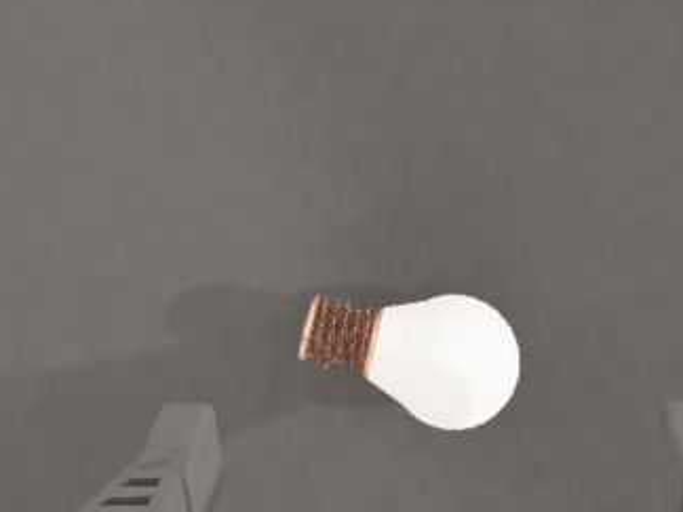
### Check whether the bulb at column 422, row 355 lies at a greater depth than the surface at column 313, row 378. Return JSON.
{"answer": false}

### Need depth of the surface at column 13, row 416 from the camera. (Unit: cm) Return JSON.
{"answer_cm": 19.1}

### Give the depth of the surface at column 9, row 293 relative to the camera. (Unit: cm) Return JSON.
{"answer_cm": 18.9}

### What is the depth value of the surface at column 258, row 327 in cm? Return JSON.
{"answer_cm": 18.6}

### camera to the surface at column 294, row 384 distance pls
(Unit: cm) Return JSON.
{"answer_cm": 18.6}

